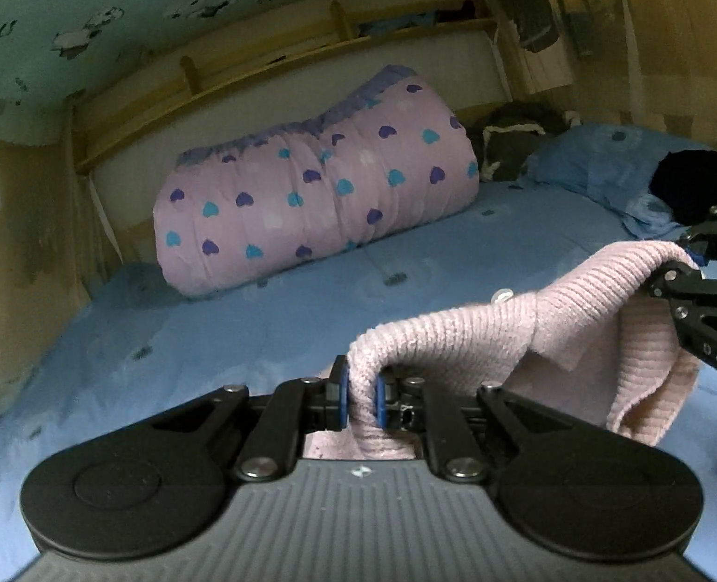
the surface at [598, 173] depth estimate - 26.2 inches.
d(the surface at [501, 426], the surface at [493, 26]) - 62.3 inches.
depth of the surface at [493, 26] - 41.3 inches.
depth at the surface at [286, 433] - 2.9 inches.
